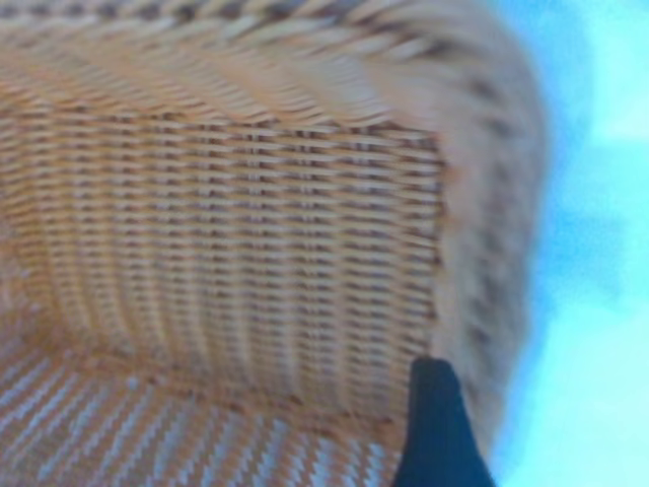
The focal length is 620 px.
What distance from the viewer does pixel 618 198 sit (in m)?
0.21

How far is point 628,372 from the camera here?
0.23 metres

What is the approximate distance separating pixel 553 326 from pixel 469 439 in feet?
0.50

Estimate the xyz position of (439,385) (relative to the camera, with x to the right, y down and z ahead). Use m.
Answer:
(0.022, 0.025, 0.112)

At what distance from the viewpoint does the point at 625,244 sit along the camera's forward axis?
213mm

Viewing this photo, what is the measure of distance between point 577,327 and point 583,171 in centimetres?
5.9

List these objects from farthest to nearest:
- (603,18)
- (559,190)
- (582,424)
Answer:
(582,424) → (559,190) → (603,18)

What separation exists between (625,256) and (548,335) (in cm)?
4.1

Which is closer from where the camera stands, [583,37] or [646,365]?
[583,37]

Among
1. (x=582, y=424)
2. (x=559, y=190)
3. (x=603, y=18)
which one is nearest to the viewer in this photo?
(x=603, y=18)

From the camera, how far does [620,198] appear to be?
209 mm

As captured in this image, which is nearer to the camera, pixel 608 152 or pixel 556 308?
pixel 608 152

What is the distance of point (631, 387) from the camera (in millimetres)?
229

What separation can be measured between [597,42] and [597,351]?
110 millimetres

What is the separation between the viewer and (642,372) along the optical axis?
225 millimetres

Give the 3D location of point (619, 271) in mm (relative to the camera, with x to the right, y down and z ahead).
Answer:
(105, 8, 217)

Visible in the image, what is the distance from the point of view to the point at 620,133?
0.20 metres

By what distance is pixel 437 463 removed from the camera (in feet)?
0.29

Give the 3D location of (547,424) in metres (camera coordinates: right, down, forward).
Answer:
(0.091, 0.070, 0.249)

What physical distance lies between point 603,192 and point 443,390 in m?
0.13

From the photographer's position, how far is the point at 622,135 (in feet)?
0.66

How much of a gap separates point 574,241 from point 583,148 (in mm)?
33

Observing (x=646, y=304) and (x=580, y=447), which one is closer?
(x=646, y=304)
